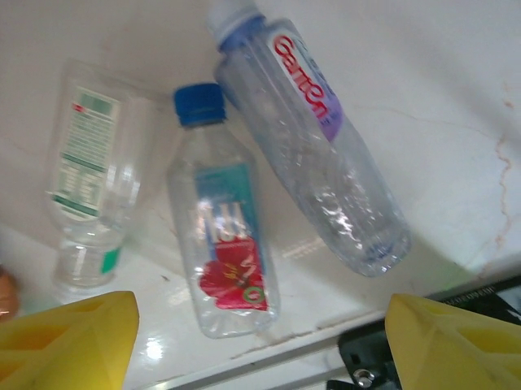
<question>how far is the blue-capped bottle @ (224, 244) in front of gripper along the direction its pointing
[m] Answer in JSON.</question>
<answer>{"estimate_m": 0.089}</answer>
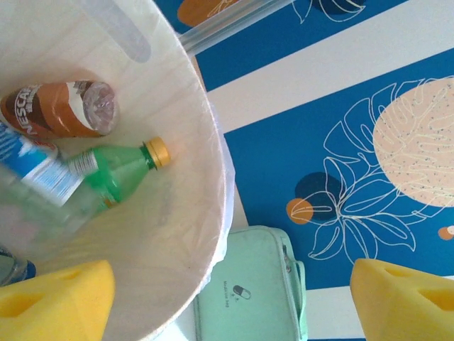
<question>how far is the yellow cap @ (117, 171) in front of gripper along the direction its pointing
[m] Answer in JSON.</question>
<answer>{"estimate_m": 0.161}</answer>
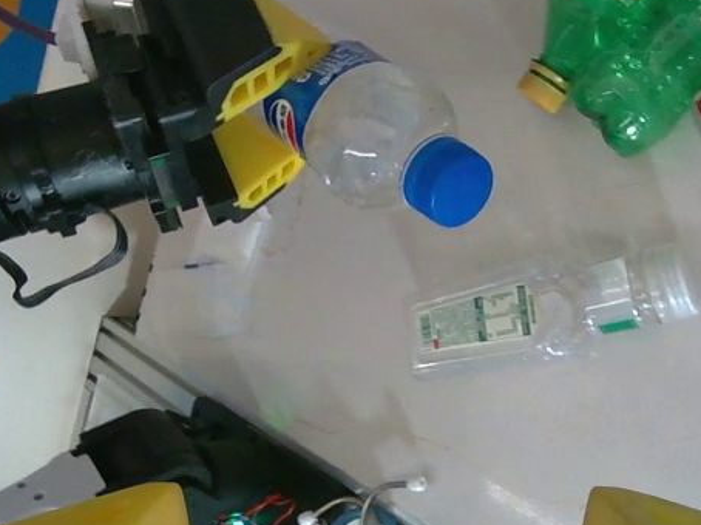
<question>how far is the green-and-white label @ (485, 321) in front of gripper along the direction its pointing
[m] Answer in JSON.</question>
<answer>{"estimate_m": 0.231}</answer>
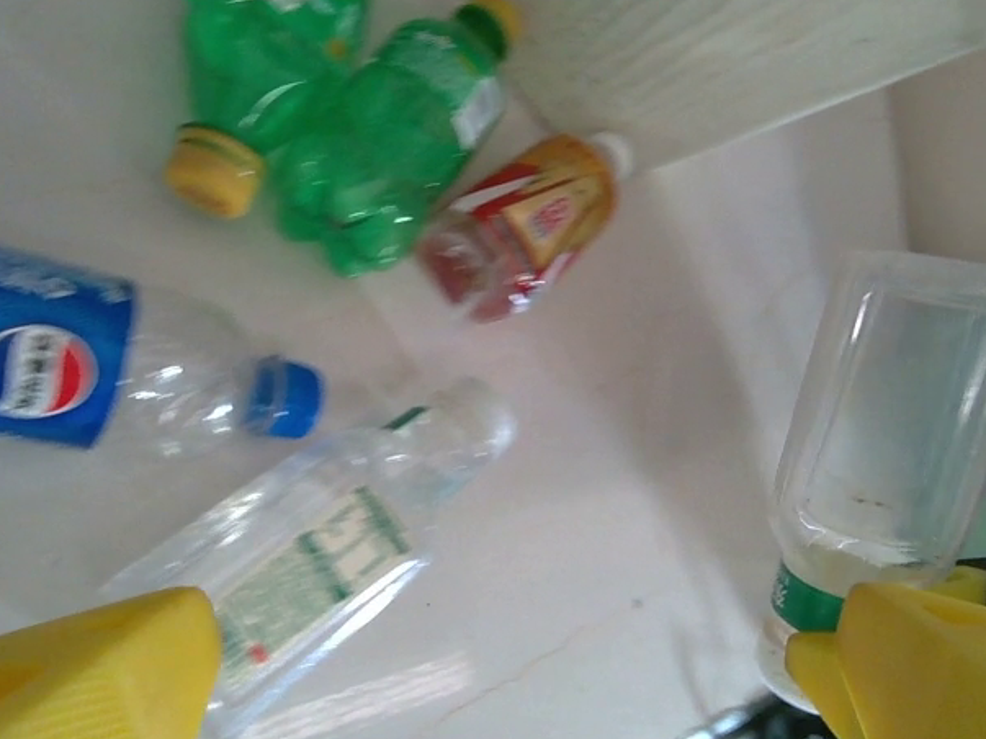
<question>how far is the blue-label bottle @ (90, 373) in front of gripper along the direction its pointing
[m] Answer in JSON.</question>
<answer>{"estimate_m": 0.095}</answer>
